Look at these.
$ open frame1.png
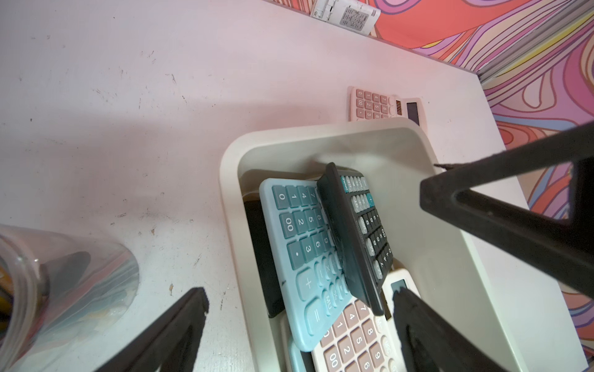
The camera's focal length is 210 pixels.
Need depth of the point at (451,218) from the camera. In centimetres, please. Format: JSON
{"value_cm": 11.5}

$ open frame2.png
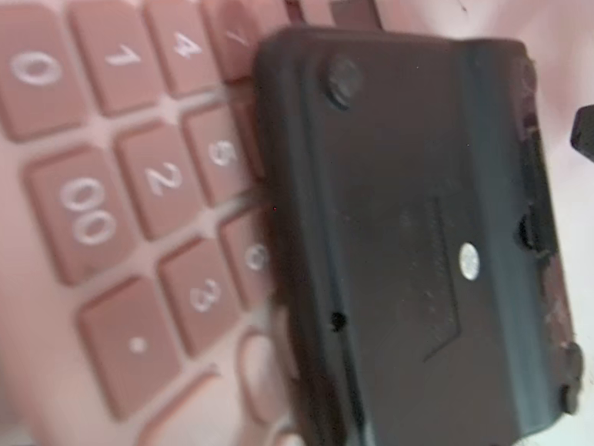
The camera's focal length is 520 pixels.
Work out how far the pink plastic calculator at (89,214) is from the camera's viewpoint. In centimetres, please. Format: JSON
{"value_cm": 8.2}

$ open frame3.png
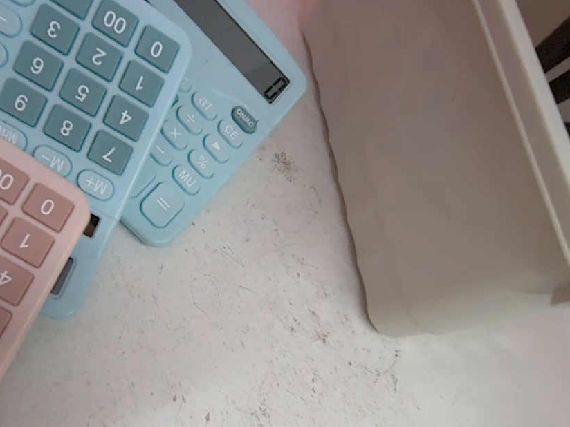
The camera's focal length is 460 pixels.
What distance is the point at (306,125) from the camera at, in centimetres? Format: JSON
{"value_cm": 36.0}

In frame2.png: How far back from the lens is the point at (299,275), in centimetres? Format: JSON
{"value_cm": 10.6}

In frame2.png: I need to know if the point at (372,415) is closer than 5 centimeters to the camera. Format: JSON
{"value": false}

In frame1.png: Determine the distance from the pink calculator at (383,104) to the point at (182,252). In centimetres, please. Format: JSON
{"value_cm": 40.3}

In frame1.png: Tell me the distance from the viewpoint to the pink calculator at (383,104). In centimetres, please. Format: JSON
{"value_cm": 40.3}

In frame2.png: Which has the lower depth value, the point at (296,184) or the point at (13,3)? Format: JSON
{"value": "point at (13,3)"}

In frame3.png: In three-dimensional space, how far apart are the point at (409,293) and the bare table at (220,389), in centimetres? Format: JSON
{"value_cm": 12.1}

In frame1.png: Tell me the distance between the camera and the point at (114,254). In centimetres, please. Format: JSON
{"value_cm": 19.9}

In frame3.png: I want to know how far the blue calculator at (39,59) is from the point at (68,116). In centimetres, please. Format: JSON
{"value_cm": 2.6}

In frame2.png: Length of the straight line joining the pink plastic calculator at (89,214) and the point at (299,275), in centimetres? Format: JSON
{"value_cm": 4.3}

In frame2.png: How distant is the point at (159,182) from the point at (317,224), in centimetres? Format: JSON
{"value_cm": 3.3}

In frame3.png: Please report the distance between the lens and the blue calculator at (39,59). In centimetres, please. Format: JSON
{"value_cm": 20.1}

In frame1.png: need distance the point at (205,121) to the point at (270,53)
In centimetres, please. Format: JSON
{"value_cm": 17.8}

